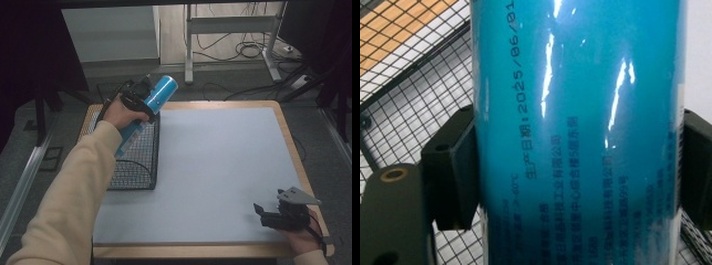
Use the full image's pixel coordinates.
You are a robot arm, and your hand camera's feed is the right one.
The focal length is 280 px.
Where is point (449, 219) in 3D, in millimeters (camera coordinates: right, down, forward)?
(-25, 26, 83)

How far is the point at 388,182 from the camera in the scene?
7.1 cm

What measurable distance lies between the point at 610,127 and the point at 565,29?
2.4 centimetres

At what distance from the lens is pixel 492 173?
7.3 centimetres

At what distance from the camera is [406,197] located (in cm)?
6.6

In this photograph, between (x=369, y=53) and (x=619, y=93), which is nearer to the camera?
(x=619, y=93)

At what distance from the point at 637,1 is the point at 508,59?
32 millimetres

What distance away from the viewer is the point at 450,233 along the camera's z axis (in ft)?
0.827

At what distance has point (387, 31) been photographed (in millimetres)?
264

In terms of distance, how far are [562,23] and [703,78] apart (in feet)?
0.710

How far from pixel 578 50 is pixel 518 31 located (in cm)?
1.4

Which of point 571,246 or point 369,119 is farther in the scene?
point 369,119

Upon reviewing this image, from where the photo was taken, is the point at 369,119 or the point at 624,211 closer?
the point at 624,211

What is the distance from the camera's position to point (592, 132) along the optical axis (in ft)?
0.206

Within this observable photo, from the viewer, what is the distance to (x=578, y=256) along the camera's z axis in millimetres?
66

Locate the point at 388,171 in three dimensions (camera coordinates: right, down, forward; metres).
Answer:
(-0.039, 0.010, 0.076)

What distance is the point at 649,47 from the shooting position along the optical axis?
0.205ft

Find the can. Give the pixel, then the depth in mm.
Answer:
(578,129), 63 mm
